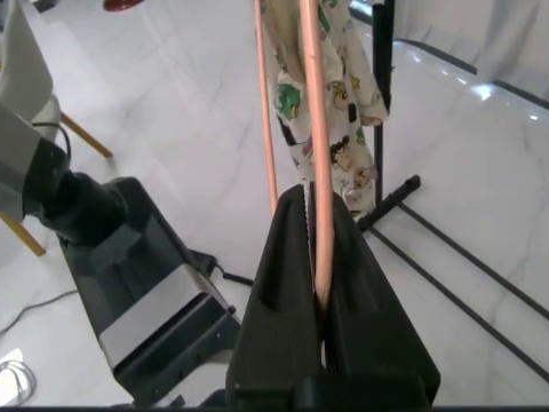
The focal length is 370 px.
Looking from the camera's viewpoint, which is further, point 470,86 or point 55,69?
point 55,69

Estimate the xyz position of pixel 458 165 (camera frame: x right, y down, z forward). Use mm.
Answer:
(682, -151, 1372)

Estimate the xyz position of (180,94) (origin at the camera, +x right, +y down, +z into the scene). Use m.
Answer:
(-0.509, -0.602, 2.007)

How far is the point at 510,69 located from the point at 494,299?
95.6cm

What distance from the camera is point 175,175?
1658 millimetres

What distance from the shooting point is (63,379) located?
1200 mm

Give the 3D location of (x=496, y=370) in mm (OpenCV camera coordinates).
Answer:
(594, 439, 977)

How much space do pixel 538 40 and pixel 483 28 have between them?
0.209 m

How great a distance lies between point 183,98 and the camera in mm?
1978

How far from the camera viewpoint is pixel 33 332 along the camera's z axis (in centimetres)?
132.6

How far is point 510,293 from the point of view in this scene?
1.077 metres

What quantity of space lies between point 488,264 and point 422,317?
0.275 meters

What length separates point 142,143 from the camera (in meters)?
1.843

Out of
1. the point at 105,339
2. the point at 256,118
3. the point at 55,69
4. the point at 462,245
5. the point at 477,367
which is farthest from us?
the point at 55,69

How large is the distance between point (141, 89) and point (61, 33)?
1280 mm

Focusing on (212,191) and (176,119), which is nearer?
(212,191)

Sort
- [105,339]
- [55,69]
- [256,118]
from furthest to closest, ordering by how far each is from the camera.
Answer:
[55,69] → [256,118] → [105,339]

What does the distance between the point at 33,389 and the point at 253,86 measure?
156.2 cm

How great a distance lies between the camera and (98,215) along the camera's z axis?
1.593 ft

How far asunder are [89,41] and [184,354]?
2.839m

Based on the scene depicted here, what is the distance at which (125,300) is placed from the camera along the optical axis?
0.466 metres

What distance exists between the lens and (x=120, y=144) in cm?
187.6

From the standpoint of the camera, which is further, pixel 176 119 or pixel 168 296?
pixel 176 119
